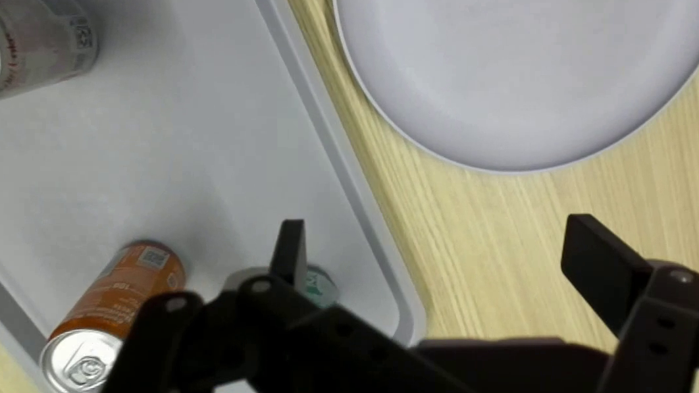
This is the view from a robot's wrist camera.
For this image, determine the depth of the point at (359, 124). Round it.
around 34 centimetres
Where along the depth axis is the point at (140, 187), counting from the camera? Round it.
around 34 centimetres
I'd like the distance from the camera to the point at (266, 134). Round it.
around 34 centimetres
